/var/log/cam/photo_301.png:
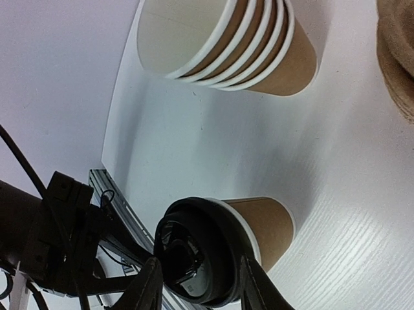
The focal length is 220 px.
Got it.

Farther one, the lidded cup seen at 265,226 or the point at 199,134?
the point at 199,134
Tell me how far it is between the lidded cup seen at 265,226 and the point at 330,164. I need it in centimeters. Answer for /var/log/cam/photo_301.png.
8.4 cm
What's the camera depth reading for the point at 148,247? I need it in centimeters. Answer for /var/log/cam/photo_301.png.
41.1 cm
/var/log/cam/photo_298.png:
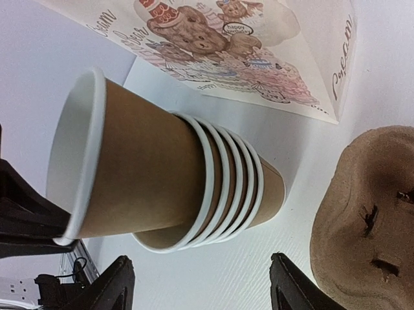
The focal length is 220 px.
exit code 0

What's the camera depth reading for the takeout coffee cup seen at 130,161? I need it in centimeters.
7.8 cm
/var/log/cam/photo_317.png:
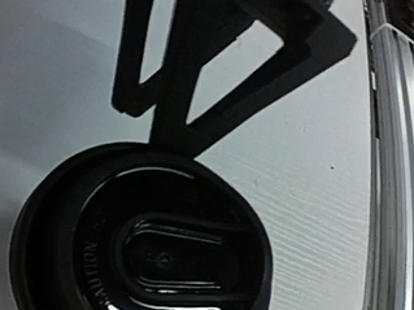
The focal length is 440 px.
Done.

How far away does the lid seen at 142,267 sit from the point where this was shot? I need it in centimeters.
13.2 cm
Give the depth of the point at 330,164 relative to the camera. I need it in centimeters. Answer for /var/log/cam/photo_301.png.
17.6 cm
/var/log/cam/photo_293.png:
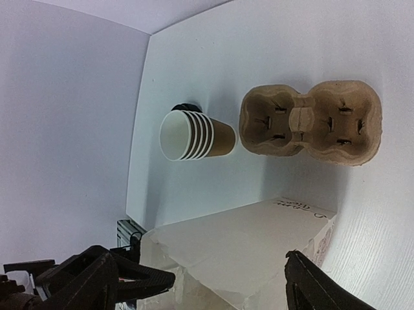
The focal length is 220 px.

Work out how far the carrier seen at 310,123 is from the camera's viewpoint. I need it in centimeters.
26.4 cm
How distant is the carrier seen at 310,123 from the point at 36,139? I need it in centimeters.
74.1 cm
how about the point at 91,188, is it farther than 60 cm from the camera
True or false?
true
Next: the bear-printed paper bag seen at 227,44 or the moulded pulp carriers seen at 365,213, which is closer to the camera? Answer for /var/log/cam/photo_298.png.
the moulded pulp carriers
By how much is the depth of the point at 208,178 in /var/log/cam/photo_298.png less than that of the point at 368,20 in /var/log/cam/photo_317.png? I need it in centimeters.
37.5 cm
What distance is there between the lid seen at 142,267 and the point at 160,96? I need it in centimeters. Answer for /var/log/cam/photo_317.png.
5.6 cm
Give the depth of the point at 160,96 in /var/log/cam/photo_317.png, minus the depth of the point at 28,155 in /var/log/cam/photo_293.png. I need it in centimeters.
-41.8 cm
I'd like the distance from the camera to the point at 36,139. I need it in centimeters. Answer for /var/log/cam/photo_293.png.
57.3 cm
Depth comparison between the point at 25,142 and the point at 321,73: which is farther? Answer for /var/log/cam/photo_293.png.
the point at 25,142
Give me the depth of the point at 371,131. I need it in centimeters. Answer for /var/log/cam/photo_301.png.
14.7 cm
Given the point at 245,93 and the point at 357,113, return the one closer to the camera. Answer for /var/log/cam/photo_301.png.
the point at 357,113
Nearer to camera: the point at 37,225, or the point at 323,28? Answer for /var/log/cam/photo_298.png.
the point at 37,225
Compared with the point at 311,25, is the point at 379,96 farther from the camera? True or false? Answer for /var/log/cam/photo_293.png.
false
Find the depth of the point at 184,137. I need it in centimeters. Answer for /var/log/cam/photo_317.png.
15.3 cm
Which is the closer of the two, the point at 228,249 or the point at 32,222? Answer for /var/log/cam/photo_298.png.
the point at 32,222
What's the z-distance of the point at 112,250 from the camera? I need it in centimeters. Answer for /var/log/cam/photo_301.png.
16.1 cm
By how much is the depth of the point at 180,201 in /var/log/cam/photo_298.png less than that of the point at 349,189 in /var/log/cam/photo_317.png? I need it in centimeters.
23.6 cm
